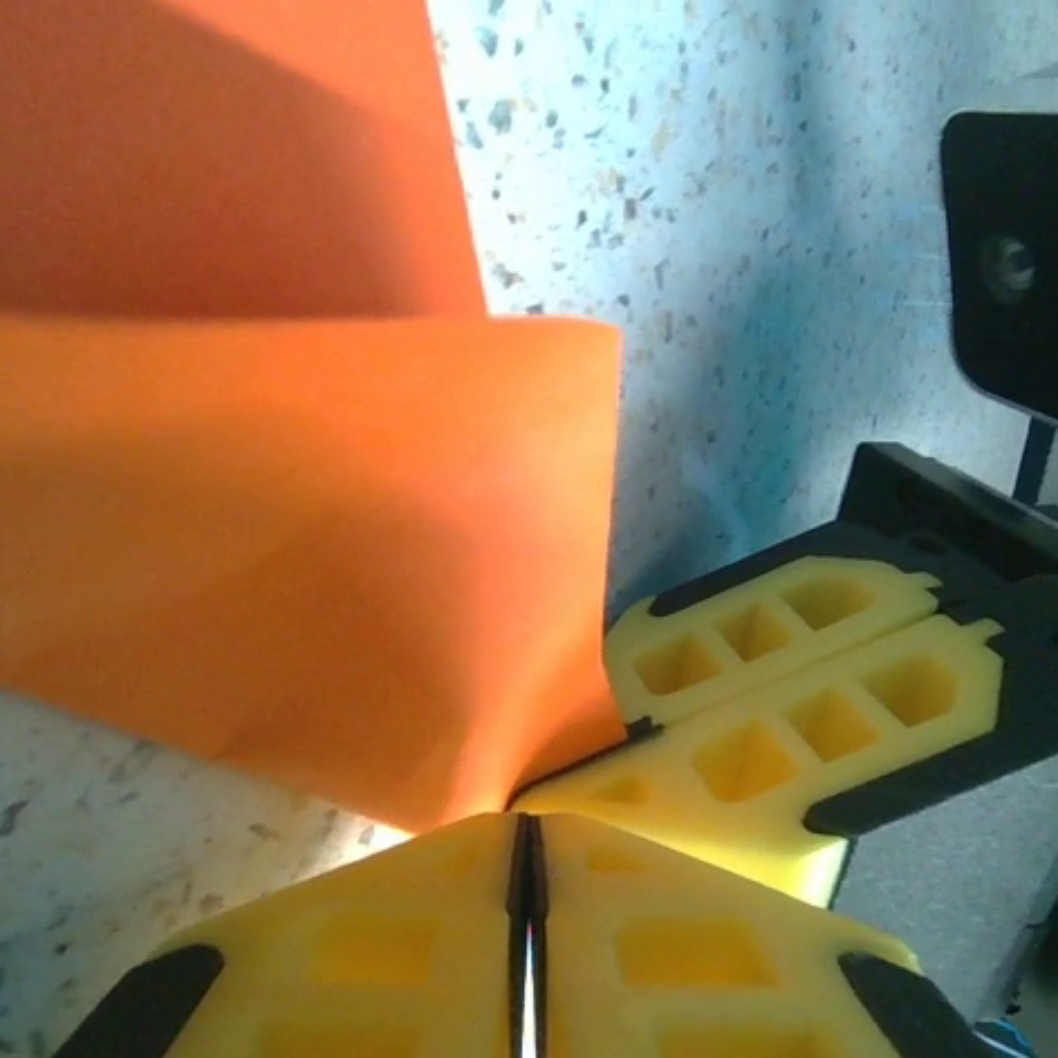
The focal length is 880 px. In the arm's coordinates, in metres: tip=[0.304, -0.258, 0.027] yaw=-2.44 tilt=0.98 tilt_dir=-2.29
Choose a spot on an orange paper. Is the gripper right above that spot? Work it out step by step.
Orange paper: at (205, 563)
Spot straight below the gripper: (404, 798)
Error right in the image ≈ -0.028 m
Error up in the image ≈ 0.041 m
Image right, in the arm's axes = (cos(yaw), sin(yaw)) = (cos(-2.44), sin(-2.44)) = (-0.764, -0.645)
Image up, in the arm's axes = (-sin(yaw), cos(yaw)) = (0.645, -0.764)
Move = error right · image right + error up · image up = -0.028 · (-0.764, -0.645) + 0.041 · (0.645, -0.764) = (0.048, -0.013) m
Goal = tip + move = (0.304, -0.258) + (0.048, -0.013) = (0.352, -0.271) m
Distance to move = √(0.048² + (-0.013)²) = 0.050 m
Lined up (within 0.02 m)? 0.050 ≥ 0.02, so no
